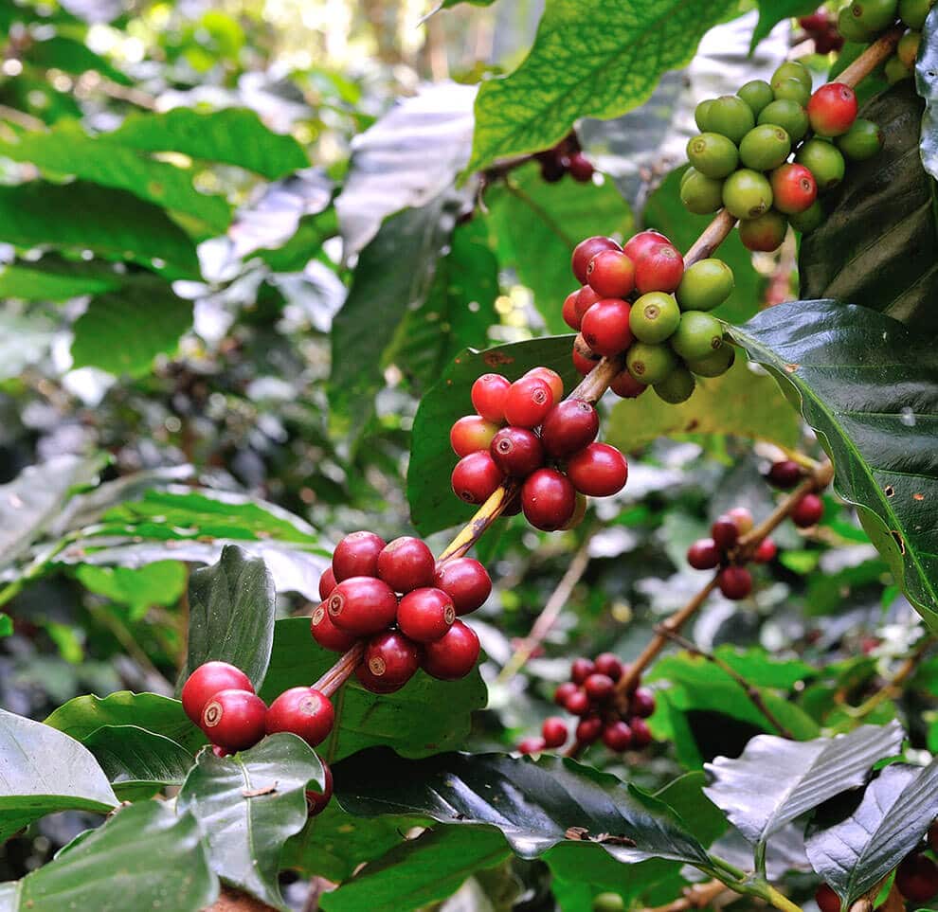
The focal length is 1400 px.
Q1. 60 cm: is the coffee cherry at column 210, row 686 farther than that from the camera? Reply YES or NO.
A1. NO

Q2. Camera-to-cluster of green cherry at column 767, row 150 range, in centimetres?
A2. 34.2

Q3. How far away does the cluster of red cherry at column 534, row 451 sit from the point where this was shot, in centimetres?
A3. 31.0

Q4. Please report the distance between the lens and the green coffee cherry at column 705, row 285. In centimetres, please.
A4. 32.4

Q5. What's the length of the vector from the cluster of green cherry at column 767, row 150 to the green coffee cherry at column 705, row 285, in centimetres?
A5. 4.3

Q6. Depth to the green leaf at column 369, row 710, please. In centimetres, please.
A6. 35.1

Q7. Please tell me whether pixel column 505, row 463 or pixel column 704, row 4 is farther from the camera.
A7. pixel column 704, row 4

Q8. depth from camera for pixel column 858, row 342
In centimetres, please.
A8. 33.3

